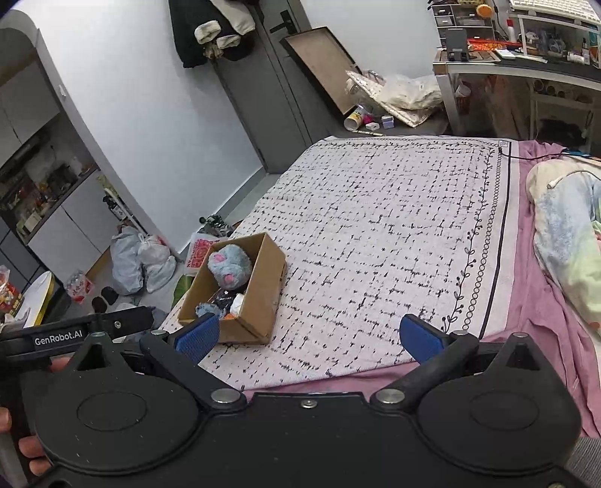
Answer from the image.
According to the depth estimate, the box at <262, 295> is 474 mm from the camera.
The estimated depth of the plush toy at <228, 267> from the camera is 505 mm.
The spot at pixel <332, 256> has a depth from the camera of 555 mm.
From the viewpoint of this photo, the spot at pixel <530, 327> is 281 mm away.
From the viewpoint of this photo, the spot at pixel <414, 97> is 860 mm away.
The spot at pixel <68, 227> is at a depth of 1766 mm.
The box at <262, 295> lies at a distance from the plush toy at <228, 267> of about 89 mm.
